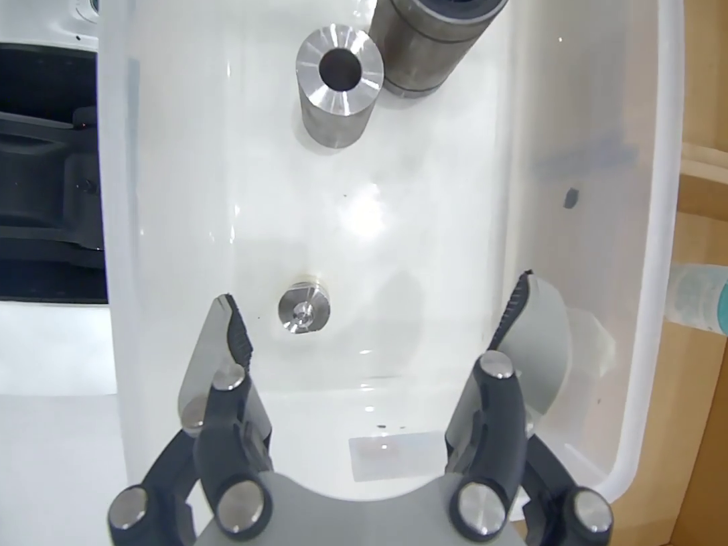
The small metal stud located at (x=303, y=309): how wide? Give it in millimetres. 26 millimetres
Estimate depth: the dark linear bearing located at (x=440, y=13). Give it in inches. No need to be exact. 5 inches
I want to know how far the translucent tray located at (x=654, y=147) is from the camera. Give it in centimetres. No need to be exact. 11 centimetres
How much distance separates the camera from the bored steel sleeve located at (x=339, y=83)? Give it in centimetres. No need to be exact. 14 centimetres
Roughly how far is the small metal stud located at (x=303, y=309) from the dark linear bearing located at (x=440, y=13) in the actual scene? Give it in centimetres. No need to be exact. 14 centimetres
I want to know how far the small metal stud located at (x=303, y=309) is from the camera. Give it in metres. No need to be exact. 0.16 metres
